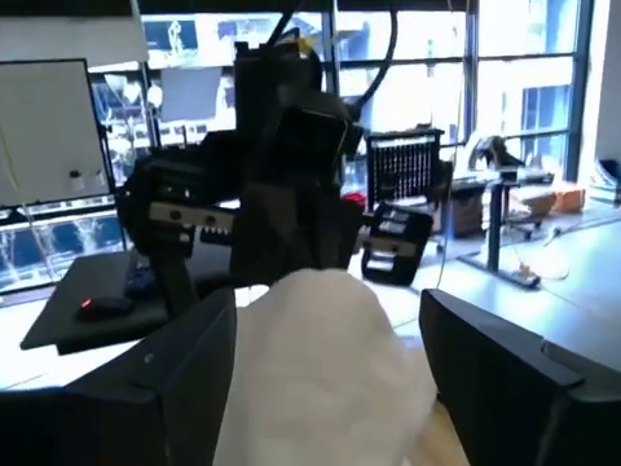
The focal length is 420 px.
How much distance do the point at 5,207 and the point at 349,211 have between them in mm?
3299

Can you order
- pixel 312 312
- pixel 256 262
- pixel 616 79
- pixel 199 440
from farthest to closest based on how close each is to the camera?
pixel 616 79 → pixel 256 262 → pixel 312 312 → pixel 199 440

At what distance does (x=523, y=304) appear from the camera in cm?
279.3

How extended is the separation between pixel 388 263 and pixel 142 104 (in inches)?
130.13

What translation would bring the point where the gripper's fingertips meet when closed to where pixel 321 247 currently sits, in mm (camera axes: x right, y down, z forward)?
(-1, -10, 119)

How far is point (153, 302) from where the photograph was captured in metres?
1.005

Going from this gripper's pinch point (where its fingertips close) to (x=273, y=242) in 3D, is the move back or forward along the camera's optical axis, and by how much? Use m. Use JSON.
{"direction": "forward", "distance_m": 0.116}

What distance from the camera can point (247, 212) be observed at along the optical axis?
0.770 feet

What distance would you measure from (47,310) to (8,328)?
243.4 centimetres

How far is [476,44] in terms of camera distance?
4.211 meters

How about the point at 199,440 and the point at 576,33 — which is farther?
the point at 576,33

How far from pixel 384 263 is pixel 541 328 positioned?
2.634 meters

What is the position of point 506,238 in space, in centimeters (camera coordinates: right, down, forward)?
(176.5, 5.2, 382.8)

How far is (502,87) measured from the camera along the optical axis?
4437 mm

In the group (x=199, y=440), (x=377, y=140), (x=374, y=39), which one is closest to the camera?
(x=199, y=440)

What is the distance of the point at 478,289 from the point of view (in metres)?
3.069

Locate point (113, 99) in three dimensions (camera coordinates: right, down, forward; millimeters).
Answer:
(-1474, -1000, 3070)

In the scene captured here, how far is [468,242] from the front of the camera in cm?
379.8

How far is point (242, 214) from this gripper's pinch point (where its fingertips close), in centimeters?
13.8

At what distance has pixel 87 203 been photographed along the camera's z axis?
10.037 feet

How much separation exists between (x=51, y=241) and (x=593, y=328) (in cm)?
370.4

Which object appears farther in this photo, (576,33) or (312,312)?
(576,33)

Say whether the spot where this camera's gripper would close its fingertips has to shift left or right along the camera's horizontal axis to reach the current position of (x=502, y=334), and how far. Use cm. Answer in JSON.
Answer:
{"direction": "right", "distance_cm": 2.9}

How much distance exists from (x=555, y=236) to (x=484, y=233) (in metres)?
0.672

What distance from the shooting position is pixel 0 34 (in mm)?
2756

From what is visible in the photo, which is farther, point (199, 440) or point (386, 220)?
point (386, 220)

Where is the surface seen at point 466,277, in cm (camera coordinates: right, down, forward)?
(120.1, 34.4, 327.3)
